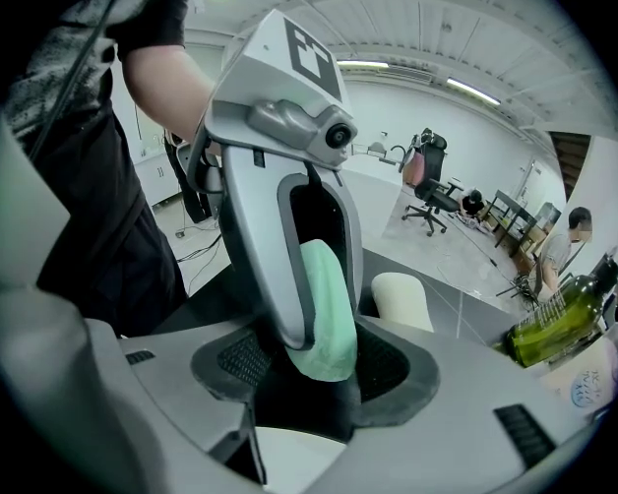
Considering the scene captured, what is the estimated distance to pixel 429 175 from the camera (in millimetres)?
1434

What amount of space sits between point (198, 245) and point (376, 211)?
176.9 centimetres

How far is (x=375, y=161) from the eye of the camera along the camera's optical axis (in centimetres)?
190.6

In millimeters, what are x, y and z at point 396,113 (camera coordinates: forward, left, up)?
(2913, -2414, 3719)

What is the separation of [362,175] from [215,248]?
4.940 ft

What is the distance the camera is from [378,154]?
3.433 meters

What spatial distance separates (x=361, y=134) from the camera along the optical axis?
3.750 metres

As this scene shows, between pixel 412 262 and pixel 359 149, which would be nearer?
pixel 412 262

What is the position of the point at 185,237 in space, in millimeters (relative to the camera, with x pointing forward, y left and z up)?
(1305, 1286, 89)

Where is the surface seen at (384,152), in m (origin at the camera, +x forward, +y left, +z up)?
(3.368, -2.042, 2.584)

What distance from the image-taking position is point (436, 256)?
1.348 metres

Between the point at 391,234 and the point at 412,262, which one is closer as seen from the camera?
the point at 412,262

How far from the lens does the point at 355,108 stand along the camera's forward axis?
3.368 meters

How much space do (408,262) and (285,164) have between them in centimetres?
155.2

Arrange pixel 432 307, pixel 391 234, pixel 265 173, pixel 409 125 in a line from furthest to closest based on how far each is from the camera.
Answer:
pixel 409 125 → pixel 391 234 → pixel 432 307 → pixel 265 173

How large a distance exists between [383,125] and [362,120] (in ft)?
2.104

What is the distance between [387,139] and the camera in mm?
3465

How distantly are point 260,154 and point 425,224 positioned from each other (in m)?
2.452

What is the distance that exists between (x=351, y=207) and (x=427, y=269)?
1576mm

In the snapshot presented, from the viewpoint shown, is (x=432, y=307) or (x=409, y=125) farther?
(x=409, y=125)

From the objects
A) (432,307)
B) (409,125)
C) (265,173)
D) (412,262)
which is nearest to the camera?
(265,173)

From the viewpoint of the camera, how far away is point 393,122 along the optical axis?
3106 mm

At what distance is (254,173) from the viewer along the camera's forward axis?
0.085 metres
